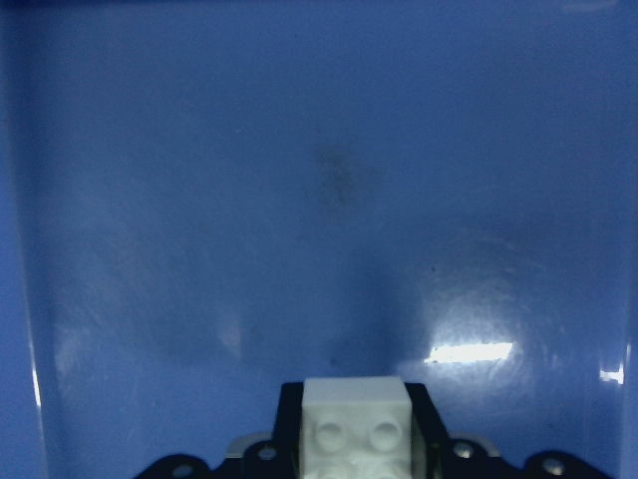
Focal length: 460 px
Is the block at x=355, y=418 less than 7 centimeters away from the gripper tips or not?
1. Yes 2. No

1.

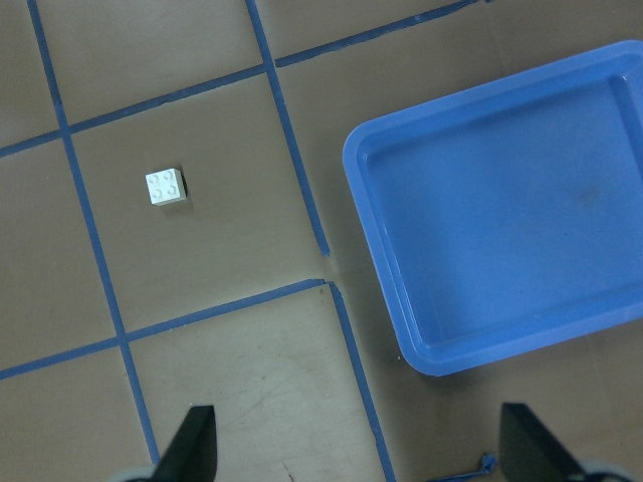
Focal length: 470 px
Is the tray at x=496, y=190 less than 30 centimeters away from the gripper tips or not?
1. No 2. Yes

1.

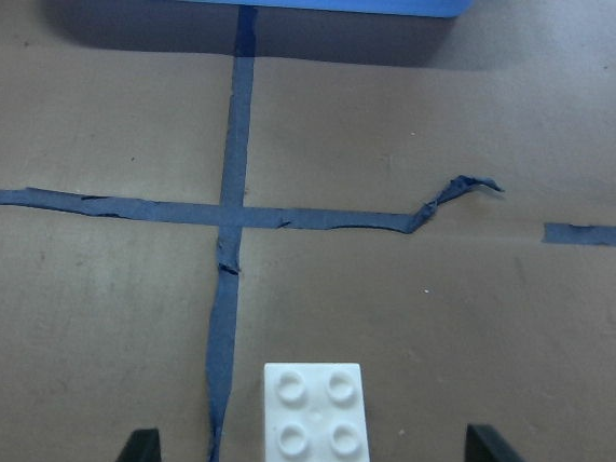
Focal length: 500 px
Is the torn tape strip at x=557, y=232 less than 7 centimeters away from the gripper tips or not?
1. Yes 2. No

2.

